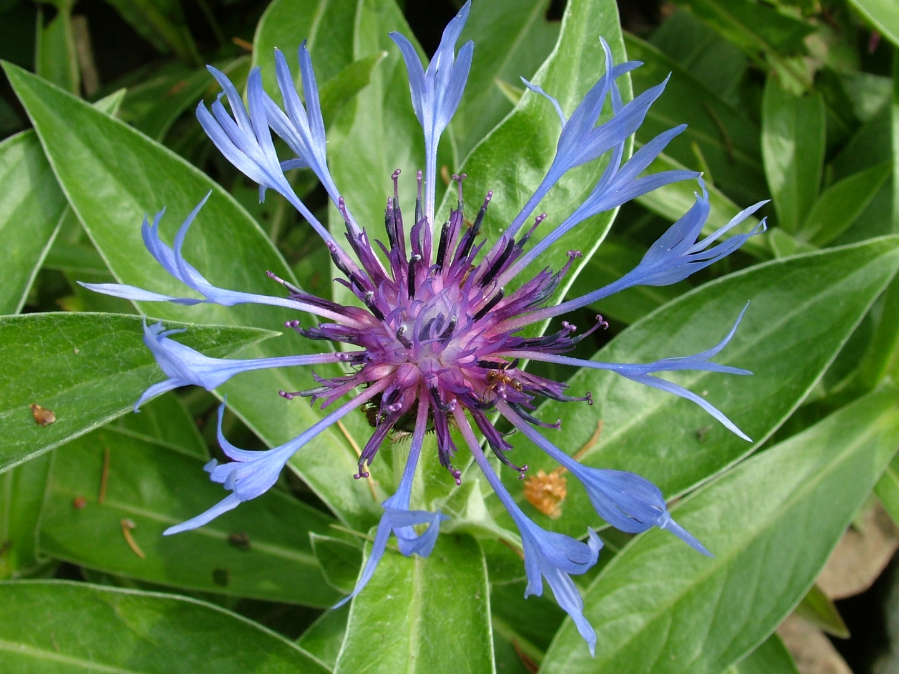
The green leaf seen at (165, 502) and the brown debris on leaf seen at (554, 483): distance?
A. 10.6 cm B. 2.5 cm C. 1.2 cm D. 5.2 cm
D

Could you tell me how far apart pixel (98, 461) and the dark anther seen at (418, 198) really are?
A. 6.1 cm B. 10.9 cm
A

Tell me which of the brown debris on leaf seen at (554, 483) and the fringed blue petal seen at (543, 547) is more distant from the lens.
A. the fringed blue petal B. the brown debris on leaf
B

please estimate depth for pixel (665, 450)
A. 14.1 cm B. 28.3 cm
A

